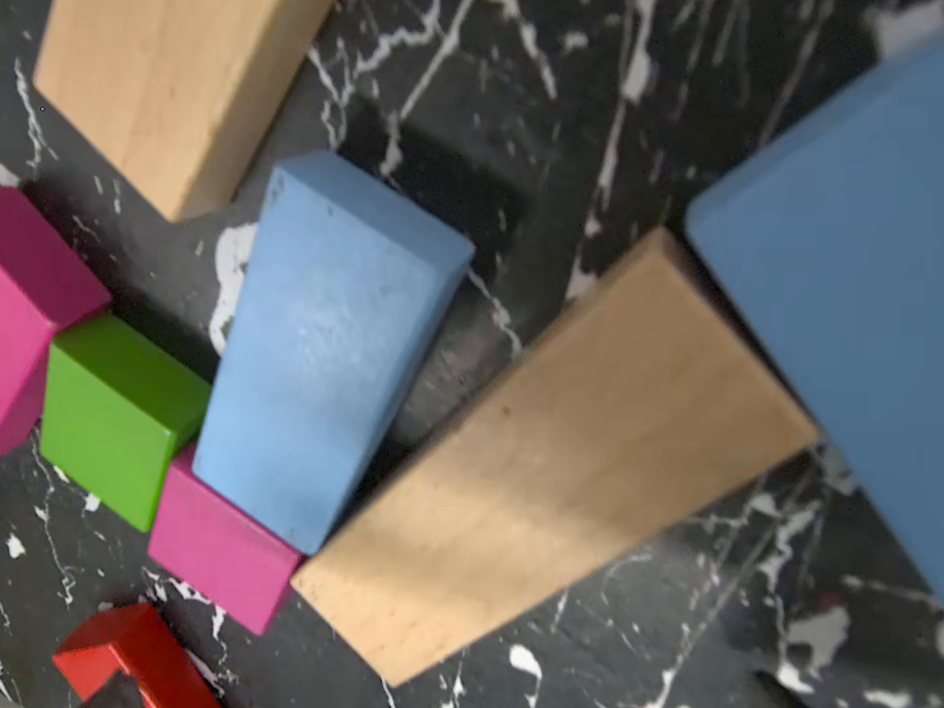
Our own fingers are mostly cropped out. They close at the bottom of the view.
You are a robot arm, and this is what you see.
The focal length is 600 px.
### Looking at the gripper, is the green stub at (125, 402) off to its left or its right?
Left, I think.

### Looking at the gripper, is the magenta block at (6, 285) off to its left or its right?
Left, I think.

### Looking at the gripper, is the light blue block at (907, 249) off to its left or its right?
Right, I think.

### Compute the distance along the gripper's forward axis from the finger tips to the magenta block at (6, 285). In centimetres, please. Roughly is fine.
About 4 cm, forward only.

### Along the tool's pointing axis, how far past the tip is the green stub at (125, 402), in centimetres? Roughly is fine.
Roughly 4 cm ahead of the tips.

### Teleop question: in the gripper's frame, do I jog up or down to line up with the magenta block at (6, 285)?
It's up in the gripper's frame.

